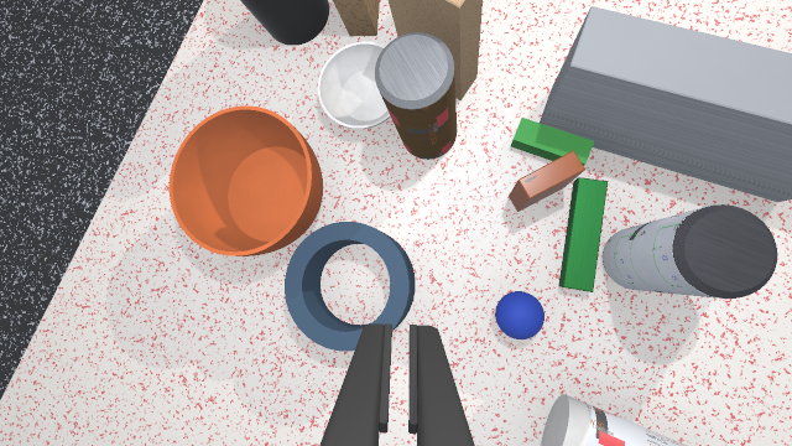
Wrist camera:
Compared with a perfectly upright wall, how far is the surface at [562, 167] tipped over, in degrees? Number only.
90
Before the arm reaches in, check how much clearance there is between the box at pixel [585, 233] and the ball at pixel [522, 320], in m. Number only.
0.023
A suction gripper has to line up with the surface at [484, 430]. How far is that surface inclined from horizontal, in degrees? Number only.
0
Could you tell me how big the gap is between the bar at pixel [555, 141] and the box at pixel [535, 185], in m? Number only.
0.009
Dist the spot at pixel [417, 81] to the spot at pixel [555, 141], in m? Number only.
0.156
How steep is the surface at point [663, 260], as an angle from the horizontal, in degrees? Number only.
90
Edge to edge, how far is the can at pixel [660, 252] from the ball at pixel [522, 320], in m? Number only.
0.064
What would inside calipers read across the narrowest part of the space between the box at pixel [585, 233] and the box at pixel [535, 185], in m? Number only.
0.007
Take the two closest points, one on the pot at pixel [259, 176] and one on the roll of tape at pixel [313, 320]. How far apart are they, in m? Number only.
0.008
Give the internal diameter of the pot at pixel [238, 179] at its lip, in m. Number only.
0.122
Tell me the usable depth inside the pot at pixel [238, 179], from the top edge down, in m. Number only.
0.065
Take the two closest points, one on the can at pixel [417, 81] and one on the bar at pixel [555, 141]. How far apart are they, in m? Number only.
0.050
